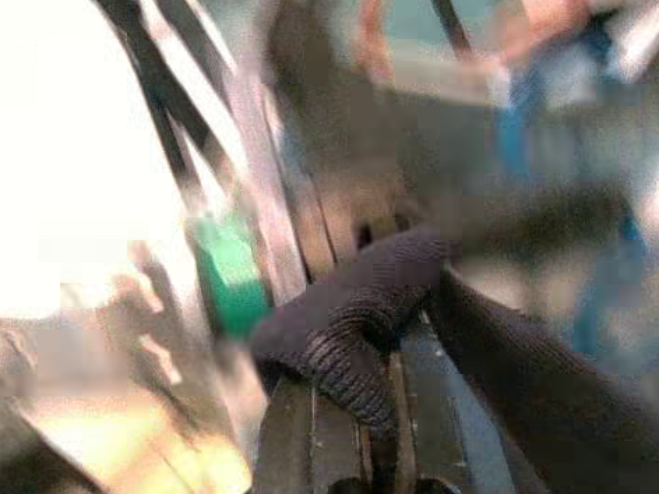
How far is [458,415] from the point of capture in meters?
0.076

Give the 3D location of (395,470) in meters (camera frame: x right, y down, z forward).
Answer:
(0.008, 0.027, 0.070)

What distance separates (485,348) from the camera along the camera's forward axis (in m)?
0.109

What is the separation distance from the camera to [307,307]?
84mm

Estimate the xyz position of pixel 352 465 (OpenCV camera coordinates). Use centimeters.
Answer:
(0.3, 2.6, 6.9)

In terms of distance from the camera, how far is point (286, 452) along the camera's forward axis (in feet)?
0.226

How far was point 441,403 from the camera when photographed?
0.077 metres

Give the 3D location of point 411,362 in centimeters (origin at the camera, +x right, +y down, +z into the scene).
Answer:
(1.2, 1.6, 8.2)

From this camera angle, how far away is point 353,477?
0.222ft

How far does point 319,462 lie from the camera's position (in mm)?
68

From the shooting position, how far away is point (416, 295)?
92mm

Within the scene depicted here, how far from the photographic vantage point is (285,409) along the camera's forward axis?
0.241ft
